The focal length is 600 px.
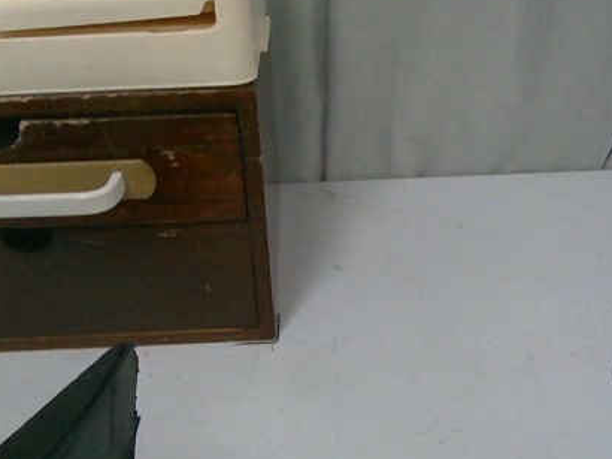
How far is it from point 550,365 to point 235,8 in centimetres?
35.4

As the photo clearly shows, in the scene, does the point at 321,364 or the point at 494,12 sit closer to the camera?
the point at 321,364

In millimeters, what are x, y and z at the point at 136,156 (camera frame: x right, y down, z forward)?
(-112, -48, 391)

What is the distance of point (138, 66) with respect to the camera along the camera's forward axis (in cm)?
36.1

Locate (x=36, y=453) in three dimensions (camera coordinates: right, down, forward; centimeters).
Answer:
(-3.3, 2.8, 7.4)

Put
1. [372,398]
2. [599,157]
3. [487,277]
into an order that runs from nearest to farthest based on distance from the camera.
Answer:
1. [372,398]
2. [487,277]
3. [599,157]

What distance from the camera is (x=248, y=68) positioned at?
1.227ft

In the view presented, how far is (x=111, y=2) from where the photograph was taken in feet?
1.114

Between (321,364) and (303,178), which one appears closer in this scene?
(321,364)

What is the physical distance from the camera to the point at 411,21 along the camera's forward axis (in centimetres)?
59.9

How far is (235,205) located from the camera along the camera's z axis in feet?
1.367

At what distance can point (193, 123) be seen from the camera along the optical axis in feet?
1.251

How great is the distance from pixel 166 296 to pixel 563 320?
333 mm

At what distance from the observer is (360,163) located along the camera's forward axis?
0.708 meters

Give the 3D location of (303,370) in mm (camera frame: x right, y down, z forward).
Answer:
(-2, 109, 468)

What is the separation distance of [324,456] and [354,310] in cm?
15.1

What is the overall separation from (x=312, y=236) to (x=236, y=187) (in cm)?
22.3

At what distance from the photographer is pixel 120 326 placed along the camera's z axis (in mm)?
474

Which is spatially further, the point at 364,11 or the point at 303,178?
the point at 303,178

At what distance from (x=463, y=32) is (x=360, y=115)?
5.52 inches

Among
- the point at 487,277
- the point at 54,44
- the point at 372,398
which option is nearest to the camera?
the point at 54,44

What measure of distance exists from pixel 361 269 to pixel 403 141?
19.2 centimetres

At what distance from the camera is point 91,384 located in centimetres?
8.8
